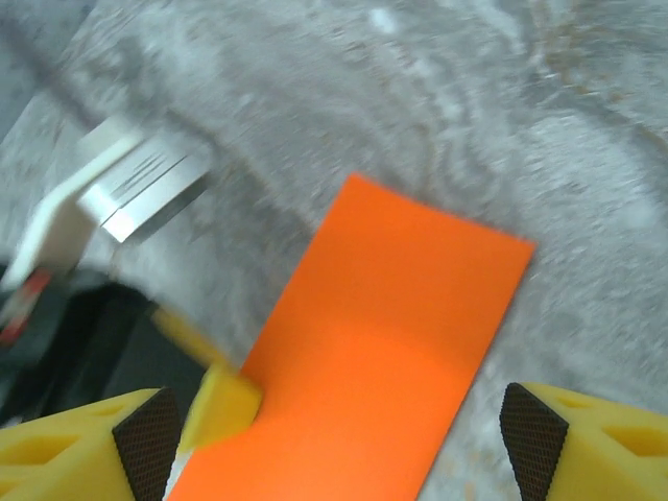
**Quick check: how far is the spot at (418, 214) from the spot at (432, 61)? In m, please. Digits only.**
0.105

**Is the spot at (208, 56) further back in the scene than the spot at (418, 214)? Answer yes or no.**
Yes

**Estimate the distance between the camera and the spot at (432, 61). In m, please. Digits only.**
0.244

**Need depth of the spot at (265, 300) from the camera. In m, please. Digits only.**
0.241

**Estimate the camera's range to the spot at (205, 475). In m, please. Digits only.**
0.191

